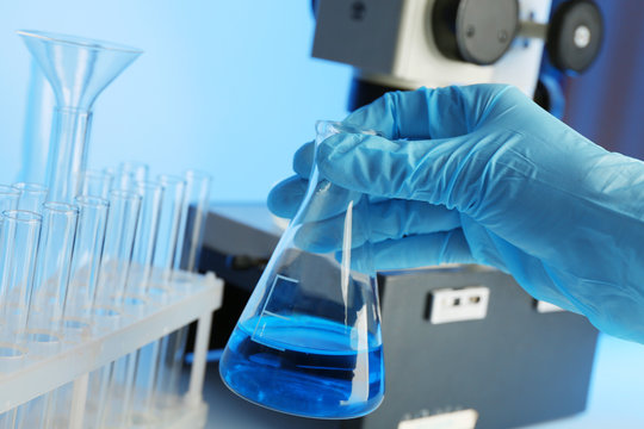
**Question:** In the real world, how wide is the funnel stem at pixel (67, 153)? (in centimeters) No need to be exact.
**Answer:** 2 centimeters.

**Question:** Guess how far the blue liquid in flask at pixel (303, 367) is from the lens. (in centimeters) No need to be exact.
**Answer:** 58 centimeters.

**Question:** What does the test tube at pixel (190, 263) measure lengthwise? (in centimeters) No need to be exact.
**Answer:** 15 centimeters.

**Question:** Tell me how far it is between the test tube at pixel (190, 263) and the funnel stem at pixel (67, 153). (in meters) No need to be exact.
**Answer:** 0.16 meters.

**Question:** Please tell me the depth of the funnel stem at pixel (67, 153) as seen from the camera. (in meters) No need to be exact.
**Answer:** 0.67 meters.

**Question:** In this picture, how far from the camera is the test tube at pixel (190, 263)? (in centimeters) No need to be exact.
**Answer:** 81 centimeters.

